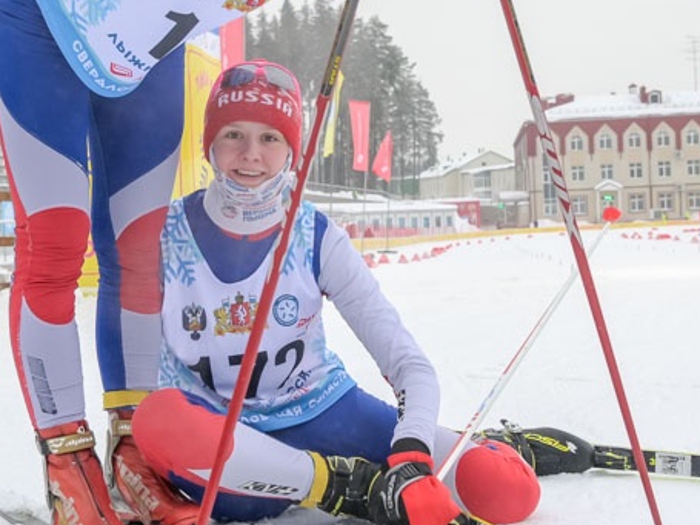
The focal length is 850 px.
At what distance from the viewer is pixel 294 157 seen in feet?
7.94

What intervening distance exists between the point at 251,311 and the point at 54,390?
1.66ft

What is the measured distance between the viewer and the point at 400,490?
1.84m

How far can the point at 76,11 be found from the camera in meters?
1.89

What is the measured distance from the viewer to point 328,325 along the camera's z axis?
726 cm

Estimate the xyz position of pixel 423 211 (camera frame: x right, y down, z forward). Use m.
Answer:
(3.36, -2.30, 38.25)

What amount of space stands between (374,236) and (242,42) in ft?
65.0

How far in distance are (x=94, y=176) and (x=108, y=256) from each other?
0.75ft

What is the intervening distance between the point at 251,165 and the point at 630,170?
56021 mm

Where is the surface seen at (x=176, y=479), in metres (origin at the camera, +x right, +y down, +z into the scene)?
(-0.43, 0.54, 2.19)

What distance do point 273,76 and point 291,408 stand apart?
2.93ft

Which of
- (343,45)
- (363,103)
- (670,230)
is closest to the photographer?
(343,45)

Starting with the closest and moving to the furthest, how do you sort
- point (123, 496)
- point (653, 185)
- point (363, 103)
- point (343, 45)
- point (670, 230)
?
point (343, 45) → point (123, 496) → point (363, 103) → point (670, 230) → point (653, 185)

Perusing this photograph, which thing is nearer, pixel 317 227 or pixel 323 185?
pixel 317 227

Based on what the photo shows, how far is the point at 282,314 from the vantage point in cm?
225

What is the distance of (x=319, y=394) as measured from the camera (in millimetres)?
2295

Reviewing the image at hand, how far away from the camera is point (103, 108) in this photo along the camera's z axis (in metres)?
2.26

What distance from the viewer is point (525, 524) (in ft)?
7.02

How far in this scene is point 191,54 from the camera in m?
8.00

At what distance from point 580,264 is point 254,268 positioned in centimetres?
87

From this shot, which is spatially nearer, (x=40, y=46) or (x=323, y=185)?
(x=40, y=46)

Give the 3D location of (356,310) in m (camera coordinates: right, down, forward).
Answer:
(0.02, 0.13, 2.33)
